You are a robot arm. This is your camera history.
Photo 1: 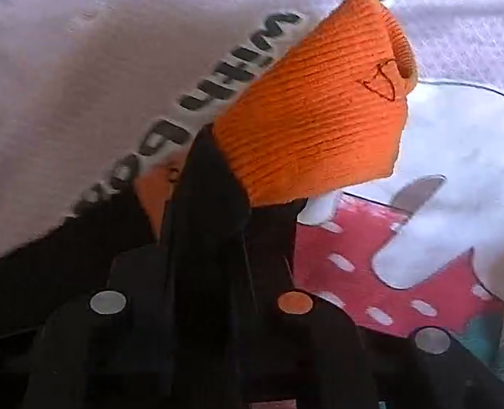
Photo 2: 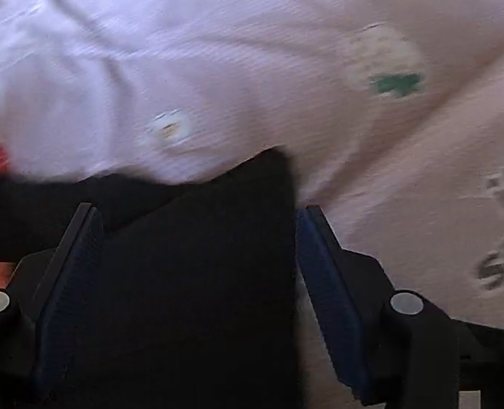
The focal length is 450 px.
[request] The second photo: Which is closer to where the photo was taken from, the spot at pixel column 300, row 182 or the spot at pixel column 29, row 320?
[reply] The spot at pixel column 29, row 320
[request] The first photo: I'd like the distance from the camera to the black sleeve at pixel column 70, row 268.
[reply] 16.9 centimetres
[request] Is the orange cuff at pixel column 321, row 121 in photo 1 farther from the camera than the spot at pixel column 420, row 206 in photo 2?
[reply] Nope
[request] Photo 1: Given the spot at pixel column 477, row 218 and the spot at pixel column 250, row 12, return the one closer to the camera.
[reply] The spot at pixel column 477, row 218
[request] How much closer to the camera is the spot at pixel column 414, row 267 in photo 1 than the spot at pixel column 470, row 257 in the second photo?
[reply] 5.3 centimetres
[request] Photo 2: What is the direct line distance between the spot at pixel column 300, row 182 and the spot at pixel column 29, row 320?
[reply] 17.8 centimetres
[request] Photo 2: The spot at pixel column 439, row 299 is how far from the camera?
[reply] 19.3 centimetres
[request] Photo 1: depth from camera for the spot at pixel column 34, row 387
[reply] 5.9 centimetres
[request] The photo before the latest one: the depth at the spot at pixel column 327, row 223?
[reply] 16.1 centimetres
